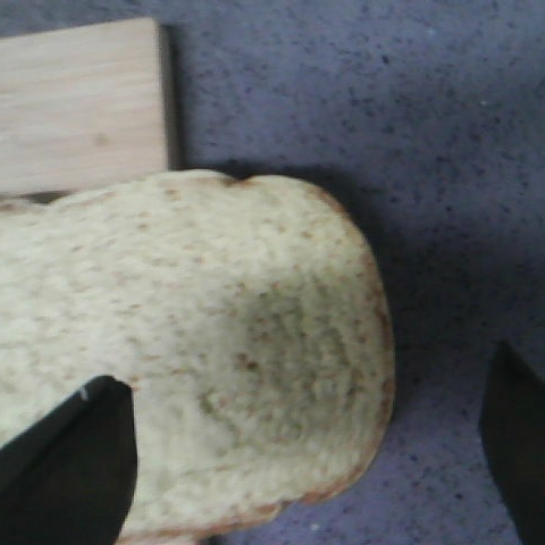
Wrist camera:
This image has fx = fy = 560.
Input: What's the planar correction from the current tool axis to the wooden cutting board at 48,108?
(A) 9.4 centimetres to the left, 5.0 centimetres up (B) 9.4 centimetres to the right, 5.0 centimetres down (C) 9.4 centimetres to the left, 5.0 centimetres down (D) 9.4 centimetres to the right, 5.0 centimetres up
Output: A
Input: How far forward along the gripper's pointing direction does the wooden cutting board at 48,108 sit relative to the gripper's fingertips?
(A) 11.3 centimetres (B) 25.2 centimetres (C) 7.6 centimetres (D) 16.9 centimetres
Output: A
